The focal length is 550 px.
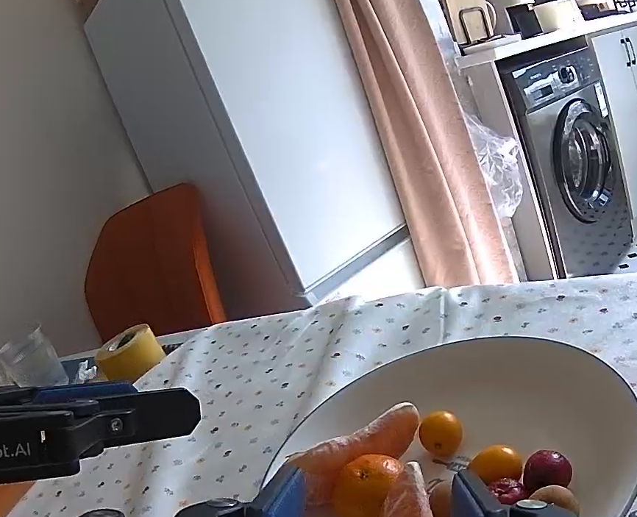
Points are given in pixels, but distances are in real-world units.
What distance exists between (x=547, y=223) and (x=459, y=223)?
49.5cm

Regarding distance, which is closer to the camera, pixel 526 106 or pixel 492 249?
pixel 492 249

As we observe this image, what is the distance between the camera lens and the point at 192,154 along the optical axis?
3.934 ft

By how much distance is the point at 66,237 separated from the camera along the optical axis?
4.452ft

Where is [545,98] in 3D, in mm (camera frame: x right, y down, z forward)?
(695, -529, 1583)

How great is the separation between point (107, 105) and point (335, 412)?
1336mm

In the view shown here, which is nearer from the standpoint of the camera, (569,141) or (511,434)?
(511,434)

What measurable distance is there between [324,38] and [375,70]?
0.464 ft

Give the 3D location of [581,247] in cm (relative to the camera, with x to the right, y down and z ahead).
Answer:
(88.4, -6.0, 171.5)

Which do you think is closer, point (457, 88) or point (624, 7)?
point (457, 88)

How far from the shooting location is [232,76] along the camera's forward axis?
1.03 m

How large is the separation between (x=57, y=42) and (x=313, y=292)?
1.01m

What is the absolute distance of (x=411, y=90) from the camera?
3.992 ft

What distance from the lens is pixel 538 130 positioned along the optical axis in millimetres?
1563

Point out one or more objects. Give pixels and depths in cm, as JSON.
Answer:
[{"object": "small yellow-orange fruit", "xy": [440, 432], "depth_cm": 29.3}, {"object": "dark red round fruit", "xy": [546, 468], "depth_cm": 22.8}]

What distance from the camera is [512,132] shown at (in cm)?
150.8

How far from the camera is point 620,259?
6.127 feet

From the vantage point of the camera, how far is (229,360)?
56.7cm
